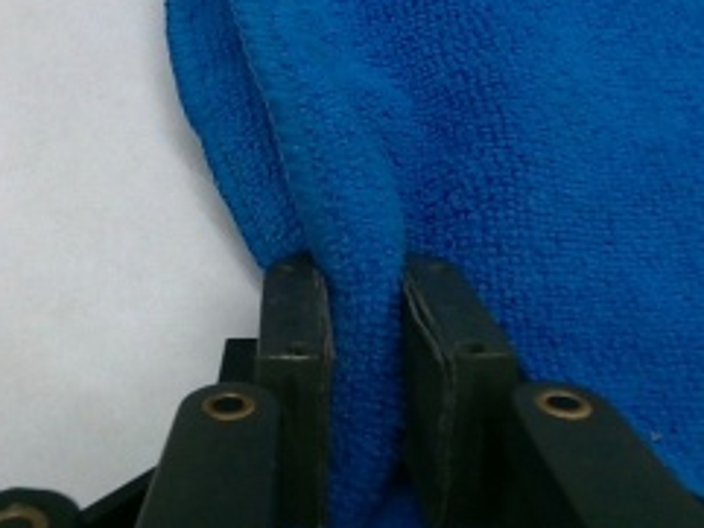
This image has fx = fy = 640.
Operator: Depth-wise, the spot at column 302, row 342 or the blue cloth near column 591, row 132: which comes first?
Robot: spot at column 302, row 342
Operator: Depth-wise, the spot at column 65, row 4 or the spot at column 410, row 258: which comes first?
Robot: spot at column 410, row 258
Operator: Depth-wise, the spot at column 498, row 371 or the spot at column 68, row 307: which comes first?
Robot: spot at column 498, row 371
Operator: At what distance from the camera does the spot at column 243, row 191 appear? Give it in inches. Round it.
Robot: 4
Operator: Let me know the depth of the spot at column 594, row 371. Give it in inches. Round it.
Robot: 4
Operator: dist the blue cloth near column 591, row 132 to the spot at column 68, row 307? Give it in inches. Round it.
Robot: 4
